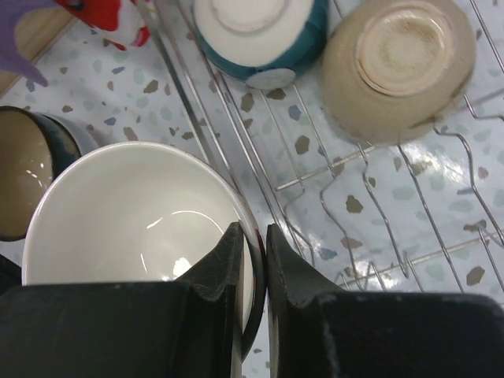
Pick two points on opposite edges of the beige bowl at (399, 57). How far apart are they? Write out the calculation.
Physical span ≈ 9.5 cm
Opposite edges: (323, 72), (472, 72)
Span in pixels = 472 - 323 = 149 px
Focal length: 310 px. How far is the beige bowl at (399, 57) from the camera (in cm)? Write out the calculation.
Distance = focal length · physical span / span in pixels = 310 · 9.5 / 149 = 19.8 cm
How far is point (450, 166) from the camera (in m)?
0.279
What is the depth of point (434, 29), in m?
0.190
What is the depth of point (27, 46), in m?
0.342
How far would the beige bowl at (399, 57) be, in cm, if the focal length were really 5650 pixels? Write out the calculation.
Distance = focal length · physical span / span in pixels = 5650 · 9.5 / 149 = 360.2 cm
